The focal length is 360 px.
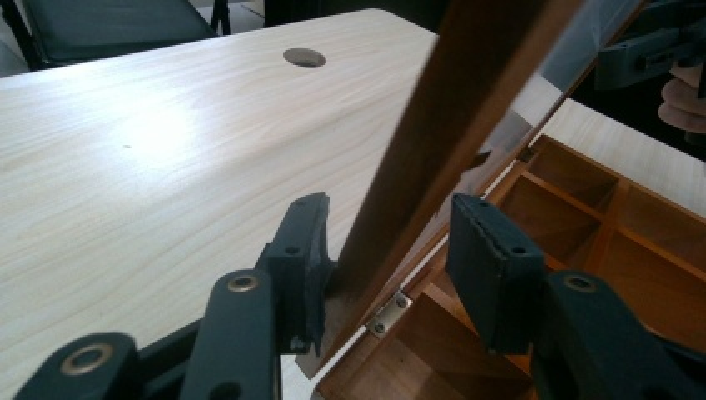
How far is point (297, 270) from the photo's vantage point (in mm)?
71

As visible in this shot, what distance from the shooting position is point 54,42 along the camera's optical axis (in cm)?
76.2

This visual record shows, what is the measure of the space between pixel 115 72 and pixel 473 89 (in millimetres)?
382

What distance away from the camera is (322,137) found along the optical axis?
1.042 ft

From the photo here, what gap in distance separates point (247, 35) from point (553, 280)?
45.6 cm

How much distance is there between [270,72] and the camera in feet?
1.249

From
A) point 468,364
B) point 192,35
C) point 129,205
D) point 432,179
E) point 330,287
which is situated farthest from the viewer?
point 192,35

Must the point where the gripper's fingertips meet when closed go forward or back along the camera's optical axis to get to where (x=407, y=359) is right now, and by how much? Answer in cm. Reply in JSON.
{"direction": "forward", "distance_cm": 7.6}

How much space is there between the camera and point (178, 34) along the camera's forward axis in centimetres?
87.1

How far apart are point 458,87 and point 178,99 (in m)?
0.330

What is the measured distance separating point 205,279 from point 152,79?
0.227 meters

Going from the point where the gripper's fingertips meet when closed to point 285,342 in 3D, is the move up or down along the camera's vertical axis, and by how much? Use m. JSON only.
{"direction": "down", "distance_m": 0.024}

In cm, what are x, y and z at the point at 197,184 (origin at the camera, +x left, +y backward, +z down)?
(10.8, -25.2, -1.1)

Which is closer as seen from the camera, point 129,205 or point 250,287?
point 250,287

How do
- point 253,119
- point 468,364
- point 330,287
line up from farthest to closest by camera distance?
point 253,119 > point 468,364 > point 330,287

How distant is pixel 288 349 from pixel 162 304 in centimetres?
14.3

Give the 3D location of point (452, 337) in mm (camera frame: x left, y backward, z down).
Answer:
(-47, -166, 64)

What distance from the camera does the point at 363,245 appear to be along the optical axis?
70 mm

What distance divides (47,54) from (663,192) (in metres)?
1.059

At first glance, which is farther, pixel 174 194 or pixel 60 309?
pixel 174 194

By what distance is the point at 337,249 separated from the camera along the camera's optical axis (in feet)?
0.766

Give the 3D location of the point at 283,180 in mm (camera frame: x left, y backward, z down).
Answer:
(50, -271, -14)

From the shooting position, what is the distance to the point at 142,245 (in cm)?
21.1

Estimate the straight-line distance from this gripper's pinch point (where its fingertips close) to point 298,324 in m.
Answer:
0.047

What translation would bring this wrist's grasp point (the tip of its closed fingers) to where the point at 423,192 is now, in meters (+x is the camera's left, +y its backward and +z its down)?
(0.000, 0.059, -0.008)

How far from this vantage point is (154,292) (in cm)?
19.2
